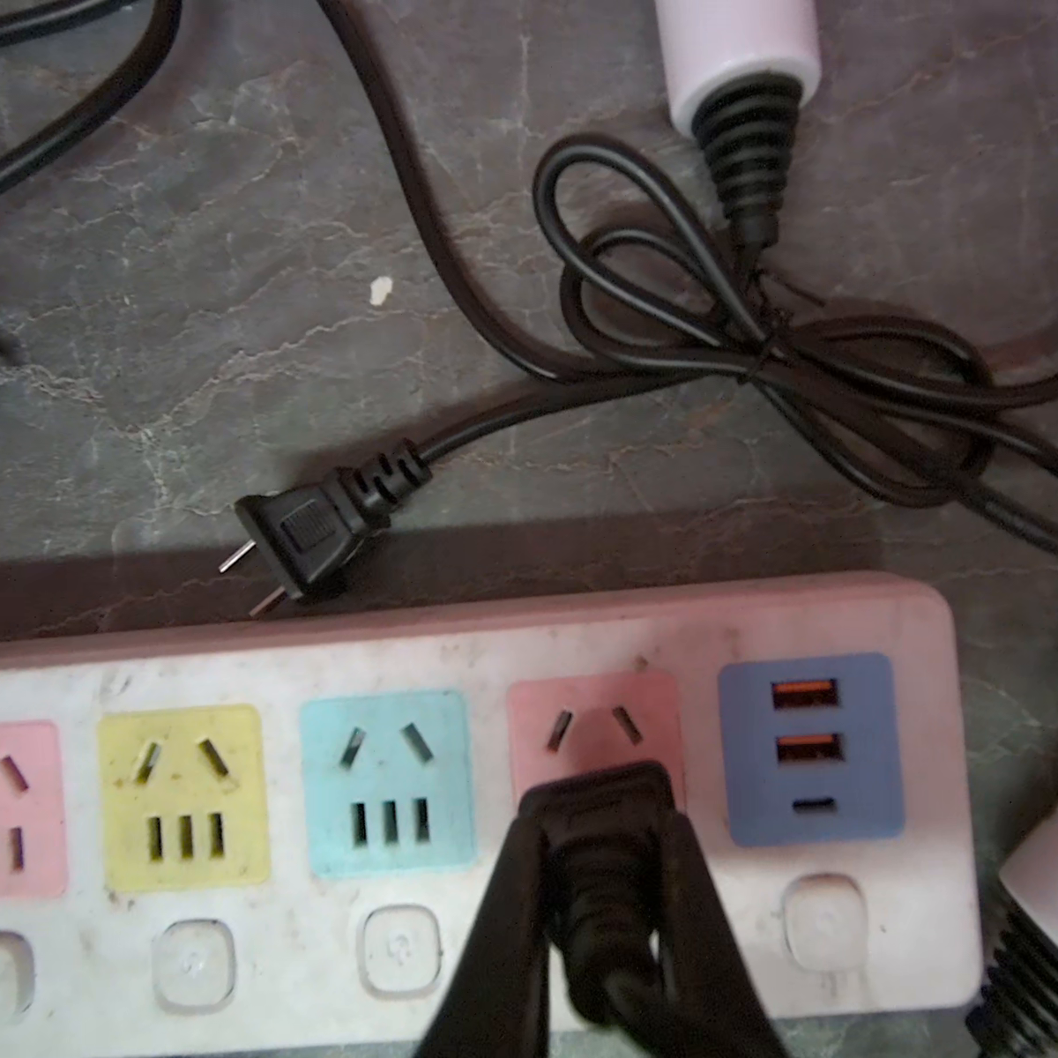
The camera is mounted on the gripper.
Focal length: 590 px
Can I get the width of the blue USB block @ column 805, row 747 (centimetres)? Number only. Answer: 3.4
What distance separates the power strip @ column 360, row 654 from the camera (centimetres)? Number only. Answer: 12.0
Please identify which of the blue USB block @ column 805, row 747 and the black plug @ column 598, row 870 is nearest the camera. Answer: black plug
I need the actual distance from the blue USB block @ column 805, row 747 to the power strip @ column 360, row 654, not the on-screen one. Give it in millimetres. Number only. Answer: 91
